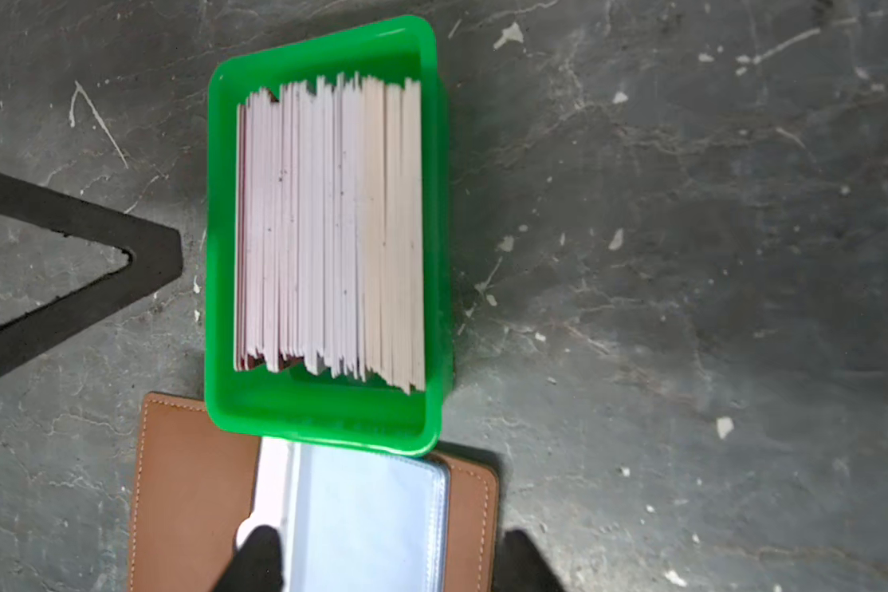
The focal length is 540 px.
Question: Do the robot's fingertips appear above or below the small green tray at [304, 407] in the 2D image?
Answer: below

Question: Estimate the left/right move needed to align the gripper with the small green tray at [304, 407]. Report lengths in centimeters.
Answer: 2.9 centimeters to the left

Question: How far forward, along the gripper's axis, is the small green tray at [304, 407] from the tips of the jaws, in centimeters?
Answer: 8.5 centimeters

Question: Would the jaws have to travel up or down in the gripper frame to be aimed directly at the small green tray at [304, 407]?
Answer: down

